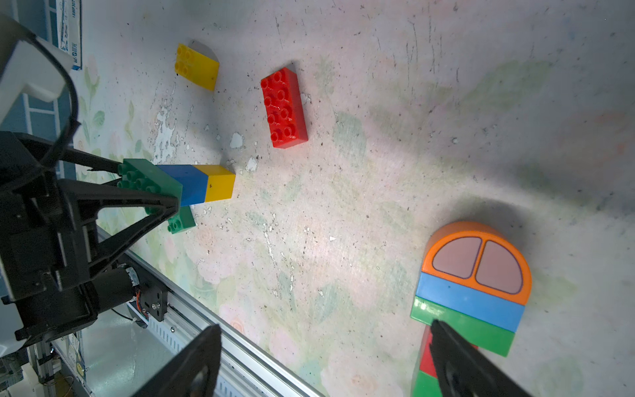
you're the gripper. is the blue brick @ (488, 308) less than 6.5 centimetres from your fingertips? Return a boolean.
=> False
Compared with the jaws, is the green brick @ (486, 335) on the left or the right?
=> Right
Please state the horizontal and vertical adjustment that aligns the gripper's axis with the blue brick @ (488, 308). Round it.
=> 0.11 metres to the right; 0.04 metres down
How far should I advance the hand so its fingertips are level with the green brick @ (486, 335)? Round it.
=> 0.04 metres
